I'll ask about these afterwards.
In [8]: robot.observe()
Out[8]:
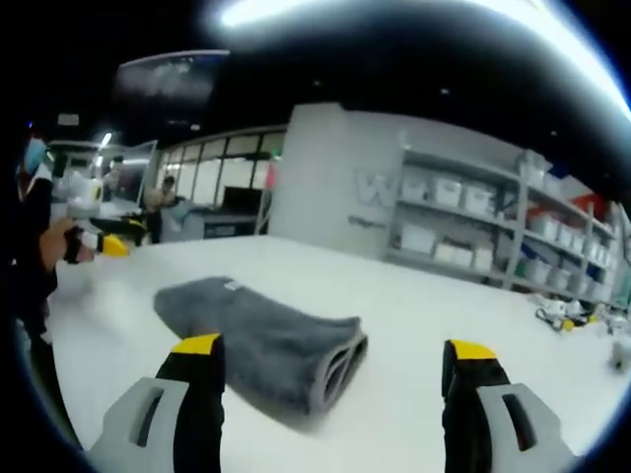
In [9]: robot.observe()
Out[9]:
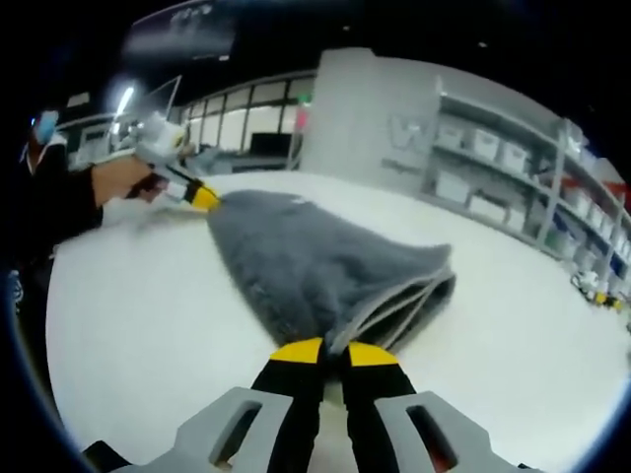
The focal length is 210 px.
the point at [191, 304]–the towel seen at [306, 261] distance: 10 centimetres
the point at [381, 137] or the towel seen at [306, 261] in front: the towel seen at [306, 261]
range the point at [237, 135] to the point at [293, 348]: 484 centimetres
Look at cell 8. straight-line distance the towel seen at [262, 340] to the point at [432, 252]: 237 centimetres
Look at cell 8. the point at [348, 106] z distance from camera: 255 centimetres
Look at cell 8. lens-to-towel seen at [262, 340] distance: 23 centimetres
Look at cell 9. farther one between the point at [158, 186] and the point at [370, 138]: the point at [370, 138]
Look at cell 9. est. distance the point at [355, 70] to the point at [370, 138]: 106 centimetres
